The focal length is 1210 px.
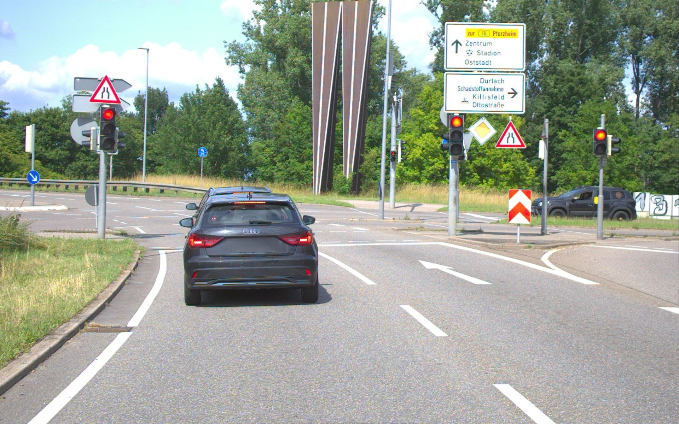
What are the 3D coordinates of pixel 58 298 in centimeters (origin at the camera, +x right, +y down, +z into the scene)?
(-335, 108, 1456)

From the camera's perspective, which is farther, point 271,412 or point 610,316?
point 610,316

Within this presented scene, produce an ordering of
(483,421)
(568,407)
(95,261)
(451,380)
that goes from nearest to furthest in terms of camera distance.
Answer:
(483,421)
(568,407)
(451,380)
(95,261)

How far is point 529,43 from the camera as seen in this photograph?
33.2 m

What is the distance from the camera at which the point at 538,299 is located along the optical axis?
1631 centimetres

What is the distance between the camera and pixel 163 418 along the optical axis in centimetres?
804

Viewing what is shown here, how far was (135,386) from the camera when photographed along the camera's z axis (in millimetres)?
9433

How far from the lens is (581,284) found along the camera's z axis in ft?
60.9

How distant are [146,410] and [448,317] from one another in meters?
6.16

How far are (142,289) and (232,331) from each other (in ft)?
17.7

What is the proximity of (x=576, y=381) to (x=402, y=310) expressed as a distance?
5250 mm

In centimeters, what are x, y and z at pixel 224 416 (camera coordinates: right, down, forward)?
(-76, 140, 818)

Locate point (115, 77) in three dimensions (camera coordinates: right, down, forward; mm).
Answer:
(-5759, -3359, 31464)

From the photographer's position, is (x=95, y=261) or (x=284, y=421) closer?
(x=284, y=421)

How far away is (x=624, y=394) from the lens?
9.15 meters

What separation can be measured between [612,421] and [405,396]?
1601mm

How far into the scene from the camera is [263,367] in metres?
10.2

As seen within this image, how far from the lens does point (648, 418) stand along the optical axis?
8175 mm

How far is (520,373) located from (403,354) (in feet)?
4.74

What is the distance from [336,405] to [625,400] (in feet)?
7.05

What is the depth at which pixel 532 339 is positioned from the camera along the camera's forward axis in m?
12.3

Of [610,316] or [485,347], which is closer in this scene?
[485,347]

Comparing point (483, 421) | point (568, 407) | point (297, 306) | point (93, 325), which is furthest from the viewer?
point (297, 306)
